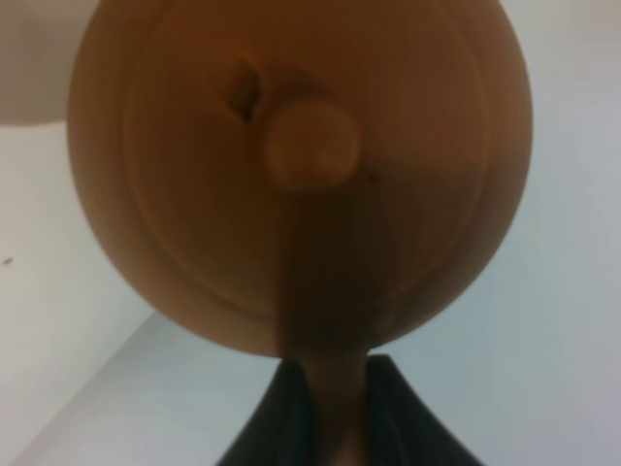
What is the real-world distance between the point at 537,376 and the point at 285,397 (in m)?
0.447

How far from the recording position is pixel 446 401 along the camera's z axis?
509mm

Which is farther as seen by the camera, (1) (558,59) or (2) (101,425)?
(2) (101,425)

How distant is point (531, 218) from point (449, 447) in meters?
0.401

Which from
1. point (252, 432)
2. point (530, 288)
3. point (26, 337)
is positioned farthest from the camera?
point (530, 288)

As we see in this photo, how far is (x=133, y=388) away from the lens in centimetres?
53.1

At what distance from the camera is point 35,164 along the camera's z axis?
219mm

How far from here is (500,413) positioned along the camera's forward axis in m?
0.504

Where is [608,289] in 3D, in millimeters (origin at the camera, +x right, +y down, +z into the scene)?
(230, 41, 452)

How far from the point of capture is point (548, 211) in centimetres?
44.5

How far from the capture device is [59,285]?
0.324 metres

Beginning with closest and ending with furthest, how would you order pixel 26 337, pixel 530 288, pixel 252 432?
pixel 252 432
pixel 26 337
pixel 530 288

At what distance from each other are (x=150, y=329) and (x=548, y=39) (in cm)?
38.9

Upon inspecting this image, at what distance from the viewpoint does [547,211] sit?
445 millimetres

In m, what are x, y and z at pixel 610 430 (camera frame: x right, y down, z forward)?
(0.250, 0.160, 0.488)

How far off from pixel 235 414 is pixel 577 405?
290 mm

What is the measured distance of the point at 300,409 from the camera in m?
0.094

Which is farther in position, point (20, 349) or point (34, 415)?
point (34, 415)

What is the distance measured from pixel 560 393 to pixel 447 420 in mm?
96

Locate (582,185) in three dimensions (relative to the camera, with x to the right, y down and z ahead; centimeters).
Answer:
(19.9, -3.7, 42.9)

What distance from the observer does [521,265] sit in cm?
46.6

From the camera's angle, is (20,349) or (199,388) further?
(199,388)
